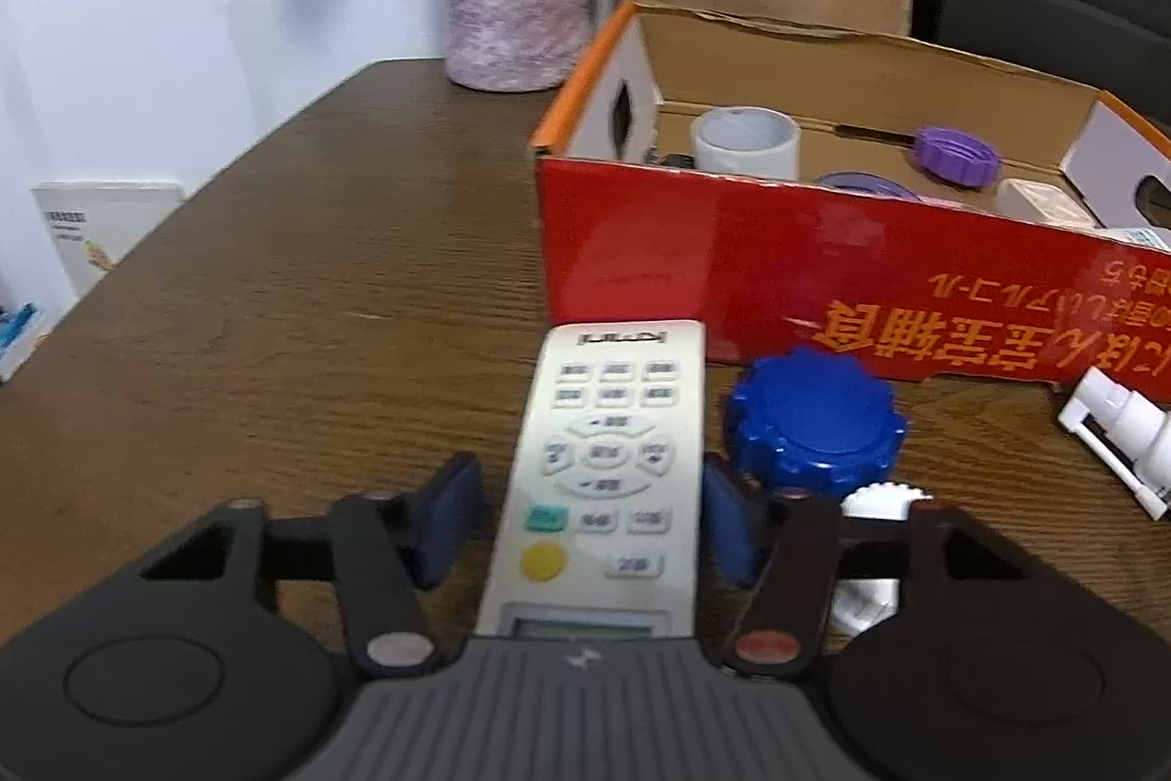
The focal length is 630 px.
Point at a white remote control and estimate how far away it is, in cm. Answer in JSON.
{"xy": [596, 545], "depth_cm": 13.1}
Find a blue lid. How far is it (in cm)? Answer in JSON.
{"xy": [811, 419], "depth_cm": 16.6}
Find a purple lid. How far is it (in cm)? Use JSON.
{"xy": [957, 157], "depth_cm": 29.9}
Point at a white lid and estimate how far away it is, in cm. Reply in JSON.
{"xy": [863, 602], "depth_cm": 12.4}
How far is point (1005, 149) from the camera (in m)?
0.345
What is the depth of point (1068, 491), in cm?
15.7
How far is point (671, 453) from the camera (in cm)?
14.6
